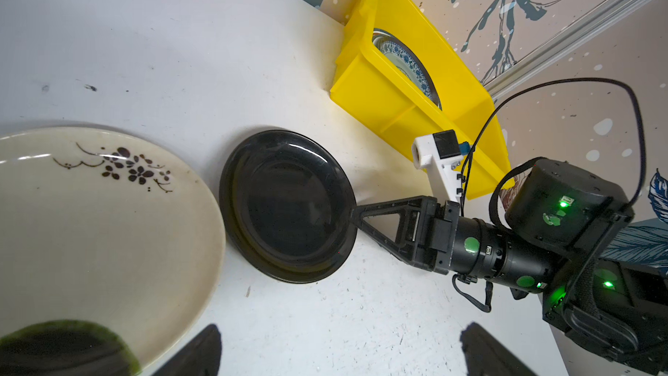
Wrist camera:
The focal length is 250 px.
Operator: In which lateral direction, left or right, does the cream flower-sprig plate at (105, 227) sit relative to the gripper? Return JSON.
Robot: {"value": "left"}
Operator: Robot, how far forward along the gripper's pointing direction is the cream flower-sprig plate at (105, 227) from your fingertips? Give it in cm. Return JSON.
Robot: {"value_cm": 8.1}
